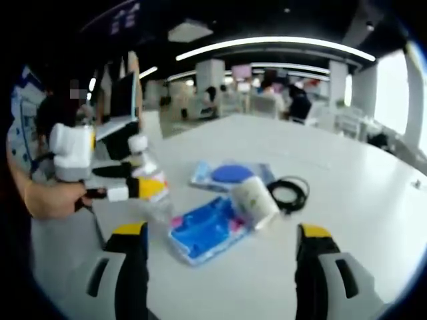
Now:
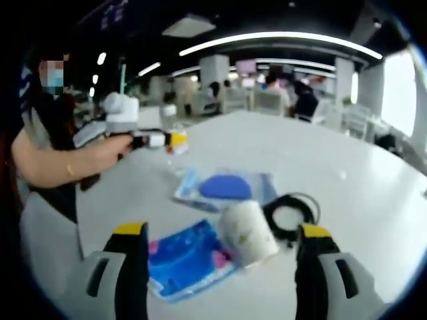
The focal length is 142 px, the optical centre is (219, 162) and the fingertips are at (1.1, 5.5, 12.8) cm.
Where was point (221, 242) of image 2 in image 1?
[235, 210]
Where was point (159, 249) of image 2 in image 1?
[183, 221]
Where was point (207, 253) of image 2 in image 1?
[223, 221]
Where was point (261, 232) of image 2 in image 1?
[266, 197]
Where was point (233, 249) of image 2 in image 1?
[245, 214]
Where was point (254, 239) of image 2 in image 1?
[261, 201]
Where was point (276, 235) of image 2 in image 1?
[276, 206]
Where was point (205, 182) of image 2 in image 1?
[215, 170]
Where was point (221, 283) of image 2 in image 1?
[237, 244]
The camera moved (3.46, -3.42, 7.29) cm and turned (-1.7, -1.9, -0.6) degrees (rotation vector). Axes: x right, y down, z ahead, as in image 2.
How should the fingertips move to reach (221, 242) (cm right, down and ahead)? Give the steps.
In image 1: (235, 210)
Lens distortion: too large to triangulate
Depth by eye ≈ 18.4 cm
Right of the camera ≈ 0.3 cm
Down from the camera ≈ 11.6 cm
From the fingertips = (right, down, depth) - fingertips = (0.3, 11.6, 18.4) - (1.1, 5.5, 12.8) = (-0.8, 6.1, 5.6) cm
Would the fingertips close on that exact spot? no
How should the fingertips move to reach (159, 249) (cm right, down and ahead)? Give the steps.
In image 1: (183, 221)
Lens distortion: too large to triangulate
Depth by eye ≈ 18.2 cm
Right of the camera ≈ -9.6 cm
Down from the camera ≈ 14.0 cm
From the fingertips = (right, down, depth) - fingertips = (-9.6, 14.0, 18.2) - (1.1, 5.5, 12.8) = (-10.7, 8.5, 5.4) cm
Would the fingertips close on that exact spot? no
